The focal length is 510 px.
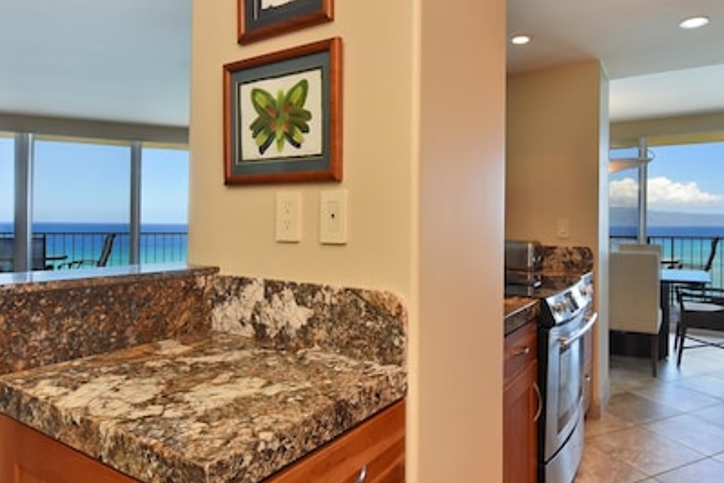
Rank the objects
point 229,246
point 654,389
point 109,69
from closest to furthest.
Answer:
point 229,246
point 654,389
point 109,69

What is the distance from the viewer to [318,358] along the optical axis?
1.15 meters

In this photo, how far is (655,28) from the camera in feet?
7.98

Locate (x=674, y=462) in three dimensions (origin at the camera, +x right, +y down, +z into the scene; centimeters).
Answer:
(156, 110, 245)

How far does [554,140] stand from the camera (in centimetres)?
312

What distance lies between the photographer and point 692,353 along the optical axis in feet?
14.3

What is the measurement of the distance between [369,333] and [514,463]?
0.98 metres

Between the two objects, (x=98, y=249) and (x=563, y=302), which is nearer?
(x=563, y=302)

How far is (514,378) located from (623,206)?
15.7ft

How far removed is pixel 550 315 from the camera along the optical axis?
6.18 ft

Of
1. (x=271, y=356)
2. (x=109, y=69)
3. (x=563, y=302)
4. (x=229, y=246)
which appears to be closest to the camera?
(x=271, y=356)

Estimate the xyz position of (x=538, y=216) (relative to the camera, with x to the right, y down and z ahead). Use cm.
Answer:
(114, -16, 319)

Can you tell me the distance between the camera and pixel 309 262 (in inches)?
49.0

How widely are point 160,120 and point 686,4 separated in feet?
18.6

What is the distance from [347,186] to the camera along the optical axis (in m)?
1.16

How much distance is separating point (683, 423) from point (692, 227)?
363cm

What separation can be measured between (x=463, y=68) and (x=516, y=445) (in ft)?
4.17

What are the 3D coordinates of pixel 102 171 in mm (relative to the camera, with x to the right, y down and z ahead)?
(-3358, -938, 7160)

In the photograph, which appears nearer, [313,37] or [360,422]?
[360,422]

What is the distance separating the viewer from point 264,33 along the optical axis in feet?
4.19

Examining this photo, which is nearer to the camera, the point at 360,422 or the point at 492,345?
the point at 360,422

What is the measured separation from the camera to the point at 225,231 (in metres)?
1.42

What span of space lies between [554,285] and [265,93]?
160 centimetres
